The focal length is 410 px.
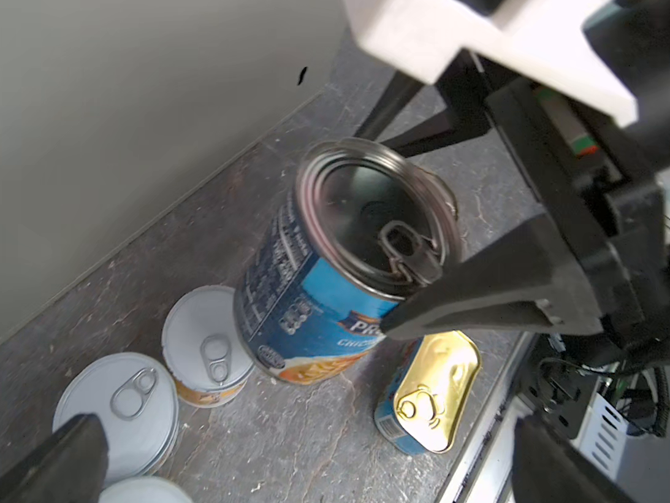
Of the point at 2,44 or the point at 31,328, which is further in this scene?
the point at 31,328

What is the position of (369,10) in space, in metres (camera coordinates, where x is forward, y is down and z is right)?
(0.094, -0.054, 0.008)

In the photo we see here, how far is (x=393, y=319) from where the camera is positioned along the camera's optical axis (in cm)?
17.0

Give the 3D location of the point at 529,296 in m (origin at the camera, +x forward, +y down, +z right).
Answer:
(0.138, 0.012, 0.061)

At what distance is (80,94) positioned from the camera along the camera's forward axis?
8.38 inches

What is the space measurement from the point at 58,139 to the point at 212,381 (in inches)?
7.10

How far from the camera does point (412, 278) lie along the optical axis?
178 mm

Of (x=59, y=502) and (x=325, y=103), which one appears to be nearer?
(x=59, y=502)

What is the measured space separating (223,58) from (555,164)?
0.841 ft

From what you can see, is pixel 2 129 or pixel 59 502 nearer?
pixel 59 502

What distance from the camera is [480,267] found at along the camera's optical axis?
148mm

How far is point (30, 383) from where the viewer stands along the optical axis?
1.017 feet

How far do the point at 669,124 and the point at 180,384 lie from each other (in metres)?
0.298

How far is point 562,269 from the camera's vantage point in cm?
12.9

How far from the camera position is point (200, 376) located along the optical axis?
29.8 cm

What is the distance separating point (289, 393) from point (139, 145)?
0.757 feet

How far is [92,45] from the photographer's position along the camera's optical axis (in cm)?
19.8

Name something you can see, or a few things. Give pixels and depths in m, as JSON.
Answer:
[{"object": "upright blue-labelled tin", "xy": [306, 310], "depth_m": 0.185}]
